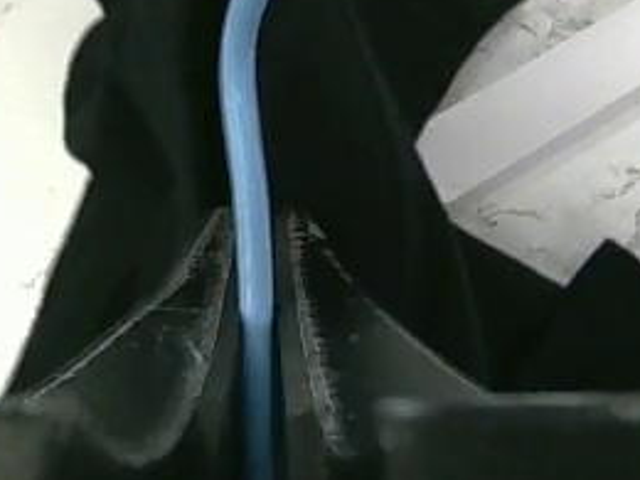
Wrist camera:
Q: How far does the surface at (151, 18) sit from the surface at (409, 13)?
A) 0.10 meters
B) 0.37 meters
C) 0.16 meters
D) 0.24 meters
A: D)
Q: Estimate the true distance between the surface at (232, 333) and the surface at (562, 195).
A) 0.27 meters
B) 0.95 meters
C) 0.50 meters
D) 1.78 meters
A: A)
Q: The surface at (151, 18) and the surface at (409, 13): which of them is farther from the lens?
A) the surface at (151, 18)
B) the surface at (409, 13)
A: B)
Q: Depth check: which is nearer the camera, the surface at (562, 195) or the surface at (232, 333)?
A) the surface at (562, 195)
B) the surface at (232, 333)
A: B)
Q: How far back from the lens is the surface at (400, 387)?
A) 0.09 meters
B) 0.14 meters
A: A)
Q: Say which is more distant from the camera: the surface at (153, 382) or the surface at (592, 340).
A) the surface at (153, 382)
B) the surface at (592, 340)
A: B)
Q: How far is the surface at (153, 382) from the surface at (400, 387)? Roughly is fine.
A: 0.02 meters.
